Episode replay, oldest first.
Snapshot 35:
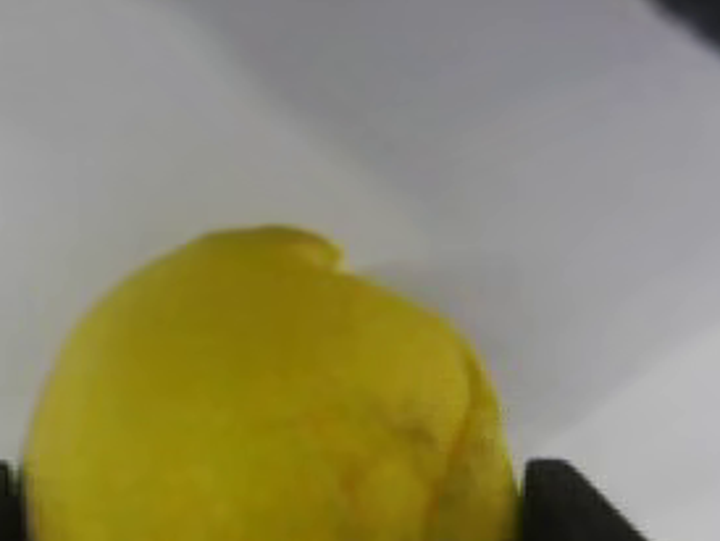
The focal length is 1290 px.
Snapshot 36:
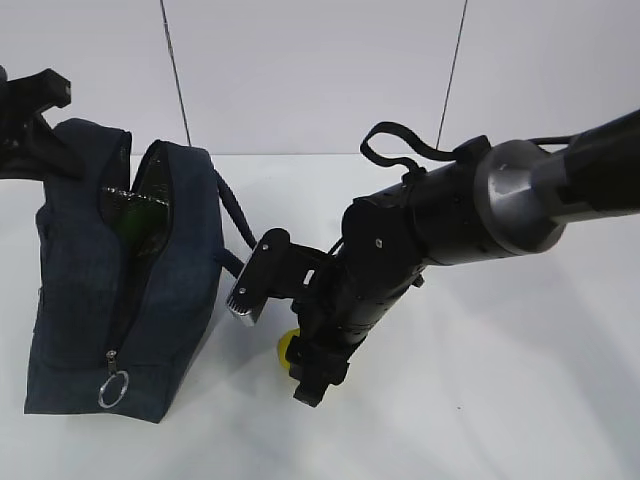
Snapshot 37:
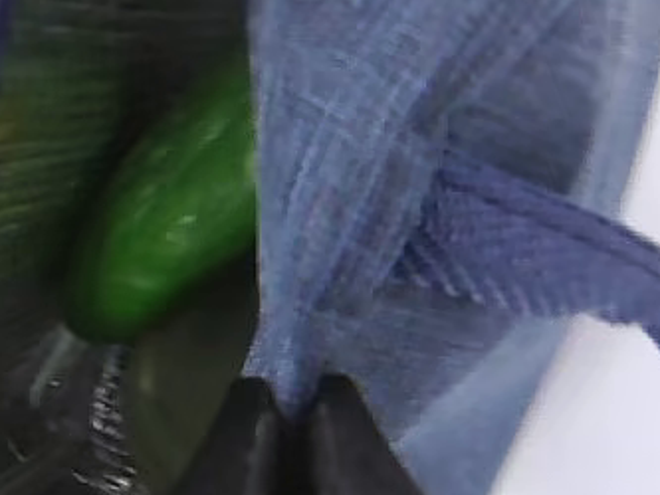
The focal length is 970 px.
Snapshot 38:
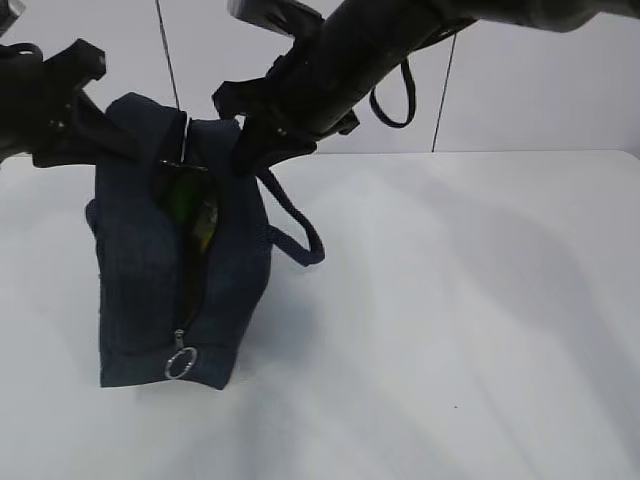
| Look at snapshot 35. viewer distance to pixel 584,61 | 14.1 centimetres. |
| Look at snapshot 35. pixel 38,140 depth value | 13.1 centimetres. |
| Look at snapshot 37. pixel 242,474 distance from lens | 9.4 centimetres. |
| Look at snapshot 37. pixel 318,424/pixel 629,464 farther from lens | Pixel 629,464. |
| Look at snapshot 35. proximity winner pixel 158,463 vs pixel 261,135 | Pixel 158,463. |
